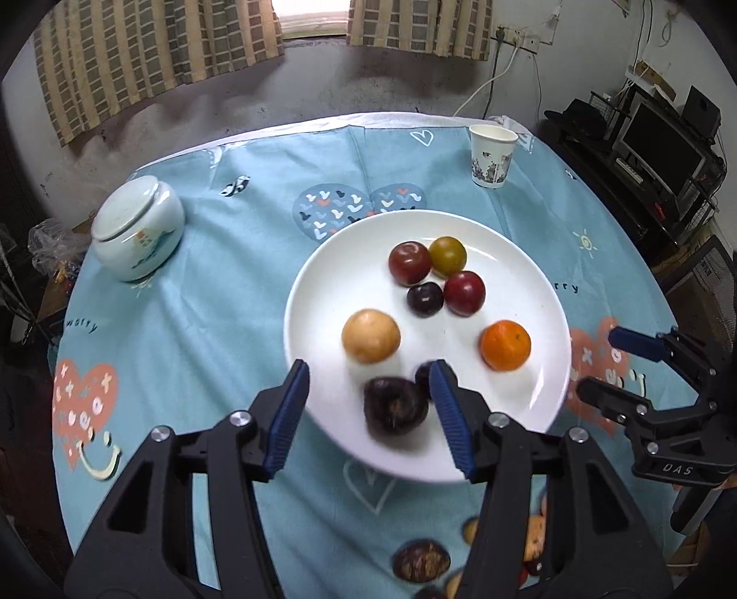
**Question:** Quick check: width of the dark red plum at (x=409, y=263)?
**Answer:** approx. 38 mm

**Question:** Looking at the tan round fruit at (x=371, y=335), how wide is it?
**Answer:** approx. 45 mm

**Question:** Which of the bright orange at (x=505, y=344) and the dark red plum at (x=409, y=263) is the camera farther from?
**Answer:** the dark red plum

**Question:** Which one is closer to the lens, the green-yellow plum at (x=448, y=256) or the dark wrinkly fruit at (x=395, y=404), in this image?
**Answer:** the dark wrinkly fruit

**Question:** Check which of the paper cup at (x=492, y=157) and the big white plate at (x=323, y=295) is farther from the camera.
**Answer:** the paper cup

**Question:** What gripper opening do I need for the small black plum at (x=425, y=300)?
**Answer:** approx. 32 mm

